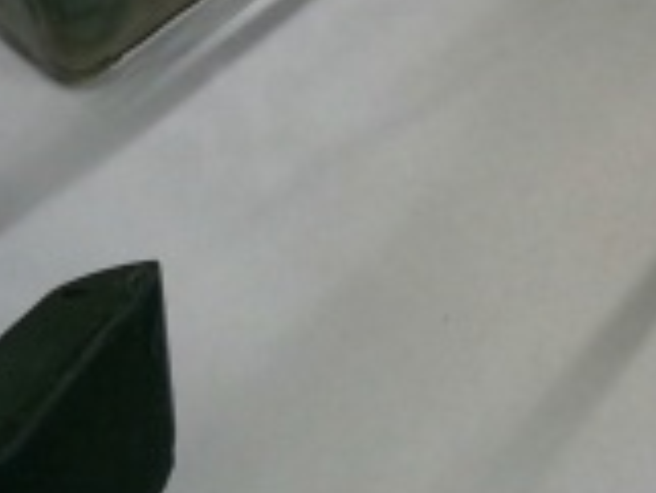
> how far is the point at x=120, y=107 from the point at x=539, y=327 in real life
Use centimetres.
That's roughly 12.8 centimetres.
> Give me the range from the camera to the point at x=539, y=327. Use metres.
Its depth is about 0.224 metres.
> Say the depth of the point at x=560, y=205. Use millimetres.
Somewhere near 243 millimetres.
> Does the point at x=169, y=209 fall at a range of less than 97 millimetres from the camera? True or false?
false
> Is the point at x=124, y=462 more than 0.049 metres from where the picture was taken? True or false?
true
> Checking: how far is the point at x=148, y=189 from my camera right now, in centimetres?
Close to 23.8 centimetres.
